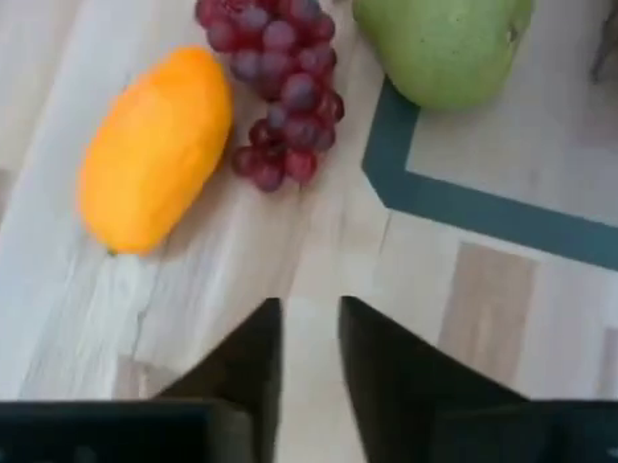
To slide the green pear away from the produce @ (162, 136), which way should I push it, left or right, from the camera's view?
Answer:
right
If fog creeps into the image from the bottom edge, which of the produce or the green pear is swallowed first?
Answer:
the produce
If a robot mixed up left and right and fetched what it thought was the right one of the green pear and the produce in this image, which would it bring, the green pear or the produce?
Answer:
the produce
